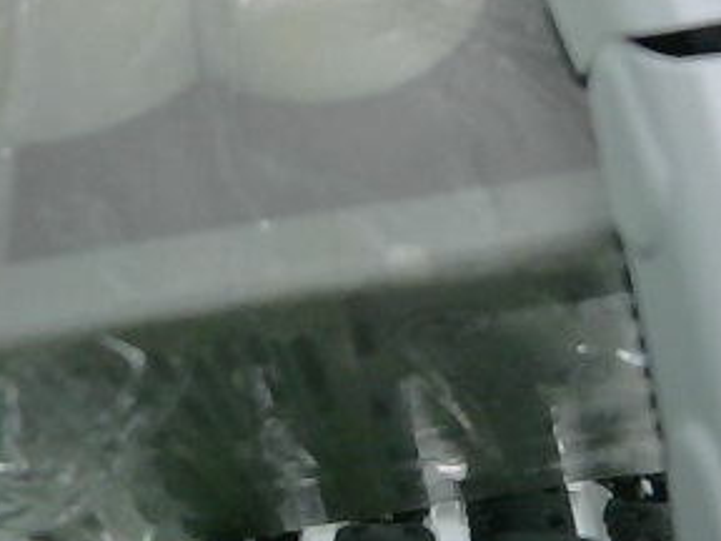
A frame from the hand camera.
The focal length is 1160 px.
point (113, 116) camera depth (millimeters):
132
distance from camera to point (341, 499) (millimeters):
189
point (86, 369) distance from lens (millimeters):
130
distance from point (113, 116) to point (86, 369) (millimeters):
29
3D distance between point (158, 179) and point (341, 499) (millimeters):
79
